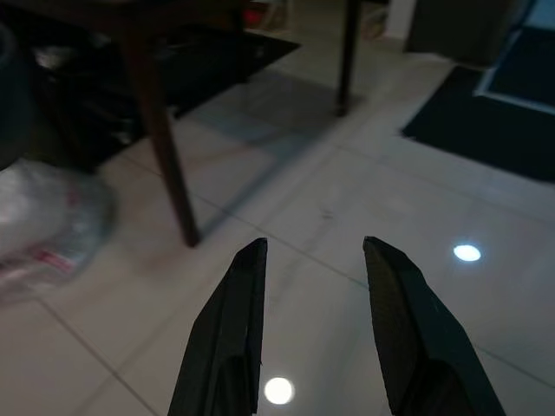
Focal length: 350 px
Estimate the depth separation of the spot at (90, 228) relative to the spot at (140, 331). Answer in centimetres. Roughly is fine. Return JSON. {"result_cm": 18}
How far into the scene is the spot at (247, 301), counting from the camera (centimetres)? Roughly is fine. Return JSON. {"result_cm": 8}
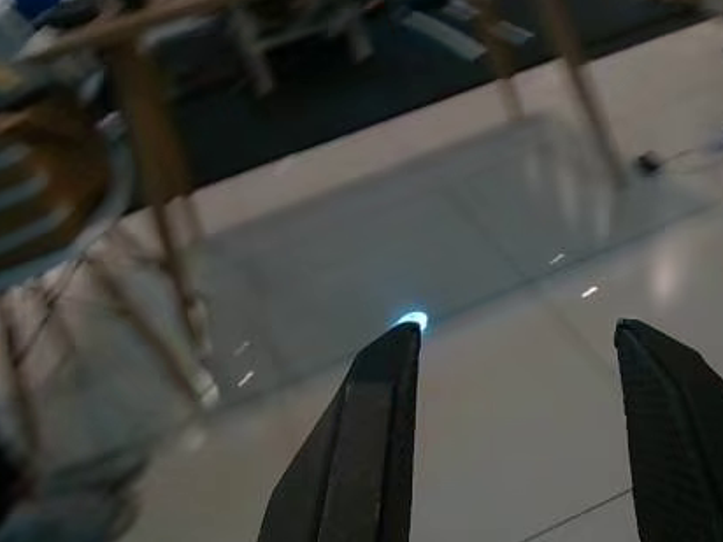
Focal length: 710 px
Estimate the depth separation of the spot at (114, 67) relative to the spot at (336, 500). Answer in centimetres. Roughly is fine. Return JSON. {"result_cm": 127}
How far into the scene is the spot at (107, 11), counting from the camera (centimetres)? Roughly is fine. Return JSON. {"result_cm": 139}
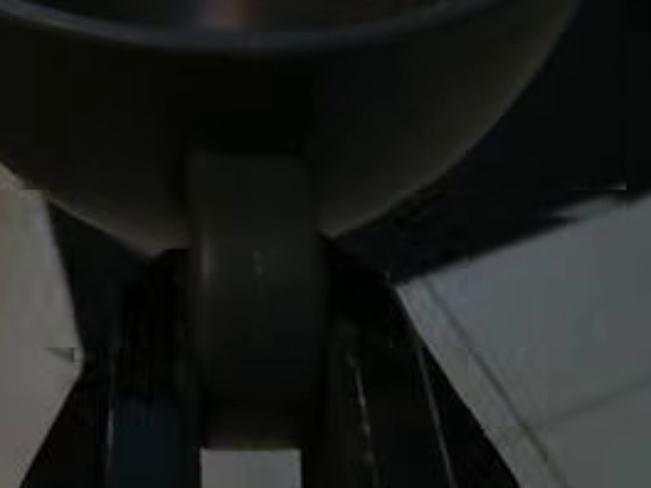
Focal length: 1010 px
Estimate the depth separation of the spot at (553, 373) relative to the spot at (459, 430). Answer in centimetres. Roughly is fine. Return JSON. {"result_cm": 94}
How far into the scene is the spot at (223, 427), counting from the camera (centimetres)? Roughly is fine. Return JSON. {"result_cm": 9}
